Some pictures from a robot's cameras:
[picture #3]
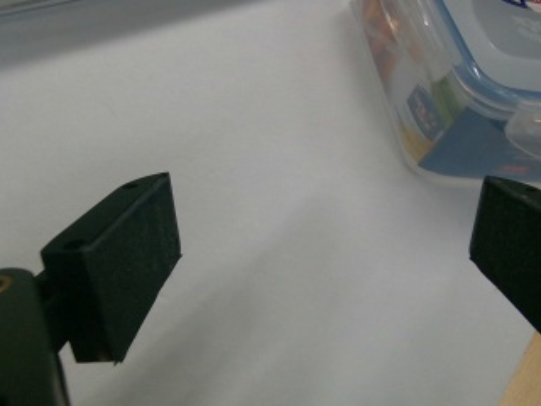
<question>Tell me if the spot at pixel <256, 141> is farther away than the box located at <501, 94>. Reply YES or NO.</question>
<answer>YES</answer>
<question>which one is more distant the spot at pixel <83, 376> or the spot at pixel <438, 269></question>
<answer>The spot at pixel <438, 269></answer>
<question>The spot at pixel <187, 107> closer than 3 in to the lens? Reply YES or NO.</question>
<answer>NO</answer>
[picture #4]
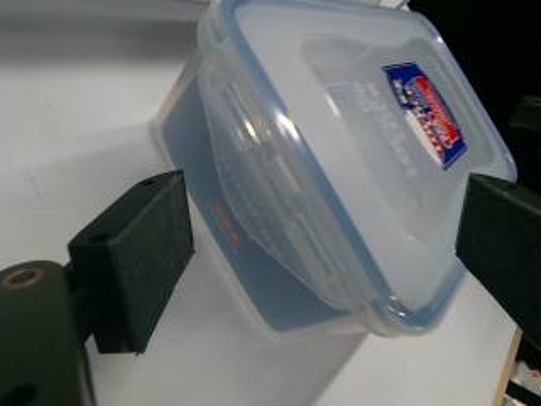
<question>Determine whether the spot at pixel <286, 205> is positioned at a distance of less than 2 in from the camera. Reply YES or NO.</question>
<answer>NO</answer>
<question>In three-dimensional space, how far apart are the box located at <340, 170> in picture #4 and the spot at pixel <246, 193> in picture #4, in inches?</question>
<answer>~1.2 in</answer>
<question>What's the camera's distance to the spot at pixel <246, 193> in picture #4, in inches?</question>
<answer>~4.6 in</answer>
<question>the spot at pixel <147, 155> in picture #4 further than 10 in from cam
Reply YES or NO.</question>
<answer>NO</answer>
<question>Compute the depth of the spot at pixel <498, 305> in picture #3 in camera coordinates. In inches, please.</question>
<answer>~6.6 in</answer>
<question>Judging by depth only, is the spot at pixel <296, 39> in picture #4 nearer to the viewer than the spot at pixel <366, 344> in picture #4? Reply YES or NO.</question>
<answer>YES</answer>
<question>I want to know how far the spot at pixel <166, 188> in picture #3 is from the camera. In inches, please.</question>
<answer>~3.9 in</answer>
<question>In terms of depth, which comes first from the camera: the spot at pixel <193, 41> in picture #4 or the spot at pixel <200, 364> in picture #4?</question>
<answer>The spot at pixel <200, 364> in picture #4</answer>
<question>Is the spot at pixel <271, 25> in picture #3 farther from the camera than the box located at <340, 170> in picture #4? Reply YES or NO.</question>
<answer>YES</answer>
